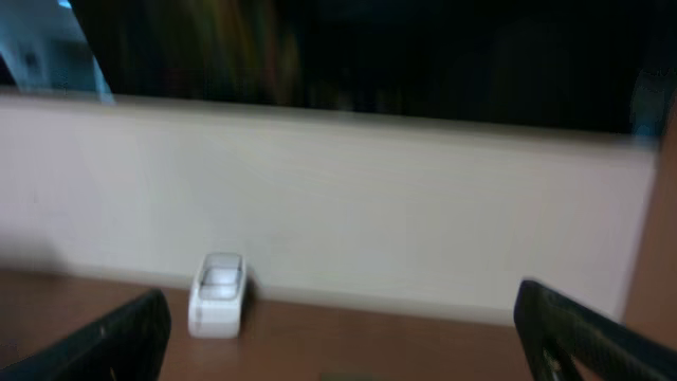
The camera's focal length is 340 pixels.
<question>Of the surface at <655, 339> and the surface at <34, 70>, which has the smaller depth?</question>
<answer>The surface at <655, 339>.</answer>
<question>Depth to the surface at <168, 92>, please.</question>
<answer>Approximately 69.1 centimeters.</answer>
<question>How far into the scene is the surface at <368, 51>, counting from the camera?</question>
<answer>Approximately 62.8 centimeters.</answer>
